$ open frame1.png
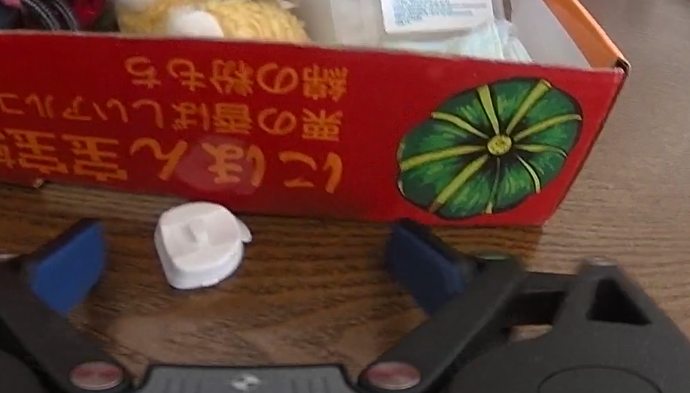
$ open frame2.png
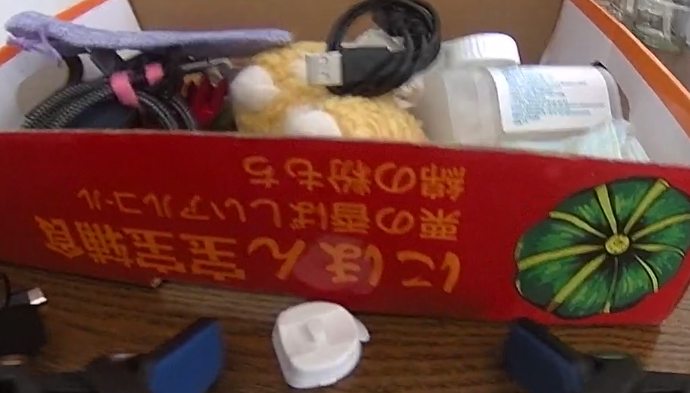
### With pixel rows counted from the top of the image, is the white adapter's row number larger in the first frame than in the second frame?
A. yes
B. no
B

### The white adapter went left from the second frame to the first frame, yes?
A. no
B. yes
B

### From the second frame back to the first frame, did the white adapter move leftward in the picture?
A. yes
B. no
A

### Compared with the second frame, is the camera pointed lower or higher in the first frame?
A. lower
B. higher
A

